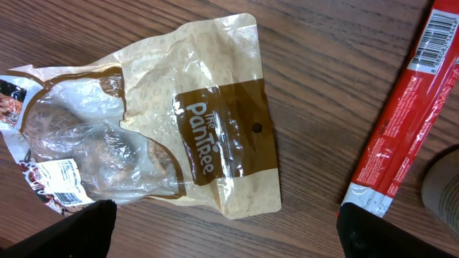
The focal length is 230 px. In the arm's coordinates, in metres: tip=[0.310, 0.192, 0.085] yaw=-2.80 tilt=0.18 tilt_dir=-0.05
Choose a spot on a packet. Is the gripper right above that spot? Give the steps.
Packet: pixel (427, 79)
Spot straight below the gripper: (246, 139)
Error right in the image ≈ 0.106 m
Error up in the image ≈ 0.046 m
Image right, in the arm's axes = (cos(yaw), sin(yaw)) = (cos(-2.80), sin(-2.80)) = (-0.942, -0.335)
Image up, in the arm's axes = (-sin(yaw), cos(yaw)) = (0.335, -0.942)
Move = error right × image right + error up × image up = 0.106 × (-0.942, -0.335) + 0.046 × (0.335, -0.942) = (-0.084, -0.079) m
Goal = tip + move = (0.310, 0.192) + (-0.084, -0.079) = (0.226, 0.113) m
Distance to move = √((-0.084)² + (-0.079)²) = 0.115 m
Lined up (within 0.02 m)? 0.115 ≥ 0.02, so no
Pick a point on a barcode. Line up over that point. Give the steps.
Barcode: pixel (440, 29)
Spot straight below the gripper: (246, 139)
Error right in the image ≈ 0.106 m
Error up in the image ≈ 0.074 m
Image right, in the arm's axes = (cos(yaw), sin(yaw)) = (cos(-2.80), sin(-2.80)) = (-0.942, -0.335)
Image up, in the arm's axes = (-sin(yaw), cos(yaw)) = (0.335, -0.942)
Move = error right × image right + error up × image up = 0.106 × (-0.942, -0.335) + 0.074 × (0.335, -0.942) = (-0.075, -0.105) m
Goal = tip + move = (0.310, 0.192) + (-0.075, -0.105) = (0.235, 0.087) m
Distance to move = √((-0.075)² + (-0.105)²) = 0.129 m
Already lined up (within 0.02 m)? 0.129 ≥ 0.02, so no
